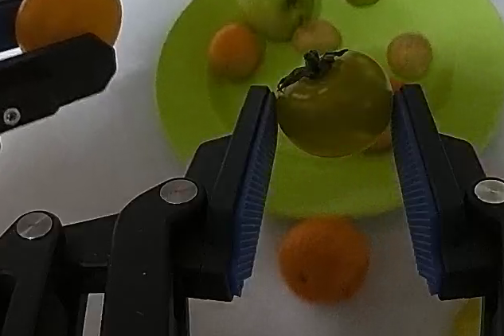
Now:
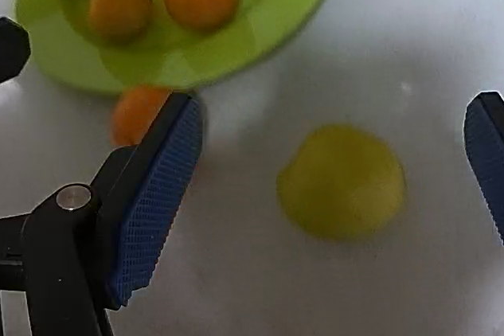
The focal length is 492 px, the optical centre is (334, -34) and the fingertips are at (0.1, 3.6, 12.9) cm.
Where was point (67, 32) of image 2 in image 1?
[210, 117]
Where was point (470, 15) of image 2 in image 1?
out of view
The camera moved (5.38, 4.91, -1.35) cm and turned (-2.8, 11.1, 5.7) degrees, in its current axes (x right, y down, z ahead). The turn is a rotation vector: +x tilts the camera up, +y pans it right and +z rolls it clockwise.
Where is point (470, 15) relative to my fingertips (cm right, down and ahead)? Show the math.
Same point in image 1: out of view, so can't triangulate
Depth by eye ≈ 28.4 cm
Right of the camera ≈ 8.1 cm
Down from the camera ≈ 2.9 cm
Offset = (right, down, depth) − fingertips = (8.1, 2.9, 28.4) − (0.1, 3.6, 12.9) = (8.0, -0.7, 15.5) cm
Is that point where the fingertips would close? no
